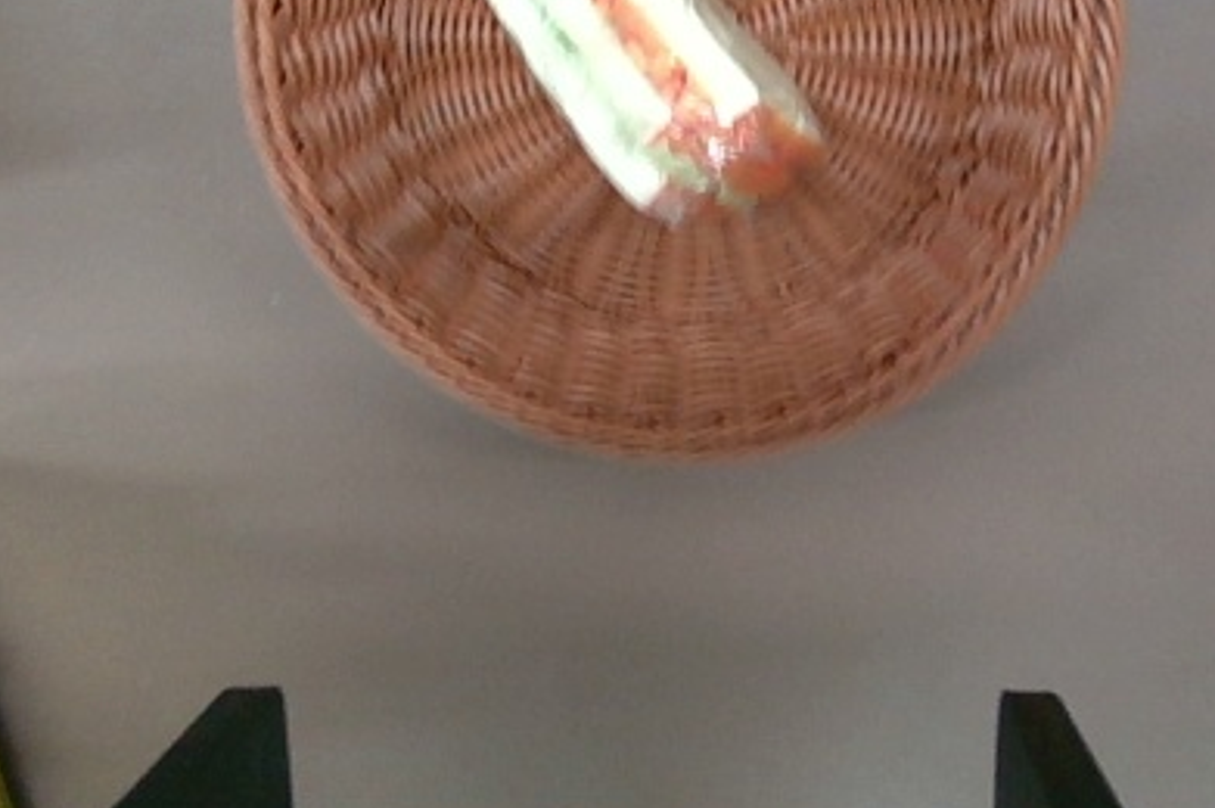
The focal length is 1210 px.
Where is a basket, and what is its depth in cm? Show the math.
Location: (980, 181)
Edge pixels: (234, 7), (1120, 7)
Size in the image = 1120 - 234 = 886 px
Real size ≈ 28.8 cm
Depth = focal length × real size / size in the image = 1210 × 28.8 / 886 = 39.3 cm
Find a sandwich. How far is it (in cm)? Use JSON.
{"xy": [635, 29], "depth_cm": 34.4}
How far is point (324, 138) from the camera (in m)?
0.422
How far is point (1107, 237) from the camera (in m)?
0.471
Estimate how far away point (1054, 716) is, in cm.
13.6
